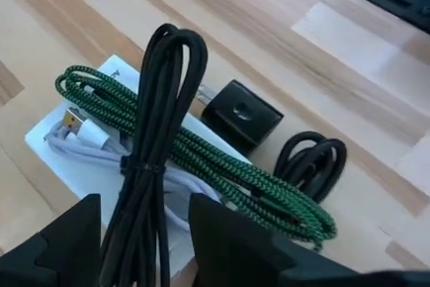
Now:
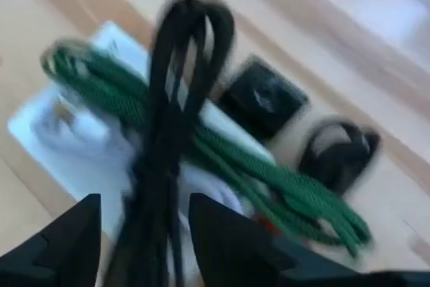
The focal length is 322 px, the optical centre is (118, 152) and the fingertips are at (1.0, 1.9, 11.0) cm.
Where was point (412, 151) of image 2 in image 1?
[380, 162]
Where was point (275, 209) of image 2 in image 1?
[252, 206]
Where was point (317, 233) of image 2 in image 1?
[291, 228]
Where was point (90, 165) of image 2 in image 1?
[93, 169]
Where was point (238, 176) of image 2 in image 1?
[219, 177]
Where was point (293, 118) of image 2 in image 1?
[271, 132]
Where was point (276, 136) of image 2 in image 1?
[257, 148]
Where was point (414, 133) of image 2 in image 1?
[382, 147]
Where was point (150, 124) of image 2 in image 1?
[140, 129]
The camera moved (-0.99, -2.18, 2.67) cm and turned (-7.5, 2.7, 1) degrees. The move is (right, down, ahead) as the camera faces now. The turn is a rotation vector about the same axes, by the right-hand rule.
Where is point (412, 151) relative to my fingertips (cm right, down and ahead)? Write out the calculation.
Match in image 1: (380, 162)
Lens distortion: small
Without the rotation = (380, 162) rotated by (7.5, -2.7, -1) degrees = (357, 116)
Parallax in x = 357 - 412 = -55 px
Pixels from centre = 357 - 118 = 239 px
Depth = (focal length * move right - pixels from centre * move ahead) / parallax = (322 * (-0.99) - 239 * 2.67) / (-55) = (-318.78 - 638.13) / (-55) = -956.91 / (-55) = 17.4 cm
Right of the camera: about 16.1 cm
Down from the camera: about 0.0 cm
Offset = (right, down, depth) - fingertips = (16.1, 0.0, 17.4) - (1.0, 1.9, 11.0) = (15.1, -1.9, 6.4) cm
Between the fingers? no
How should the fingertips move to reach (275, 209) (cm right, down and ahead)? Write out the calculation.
Match in image 1: (252, 206)
Lens distortion: small
Without the rotation = (252, 206) rotated by (7.5, -2.7, -1) degrees = (233, 161)
Parallax in y = 161 - 209 = -48 px
Pixels from centre = 161 - 152 = 9 px
Depth = (focal length * move down - pixels from centre * move ahead) / parallax = (322 * (-2.18) - 9 * 2.67) / (-48) = (-701.96 - 24.03) / (-48) = -725.99 / (-48) = 15.1 cm
Right of the camera = (x - centre x) * depth / focal length = (275 - 118) * 15.1 / 322 = 7.4 cm
Down from the camera = (y - centre y) * depth / focal length = (209 - 152) * 15.1 / 322 = 2.7 cm
Offset = (right, down, depth) - fingertips = (7.4, 2.7, 15.1) - (1.0, 1.9, 11.0) = (6.4, 0.8, 4.1) cm
Between the fingers? no
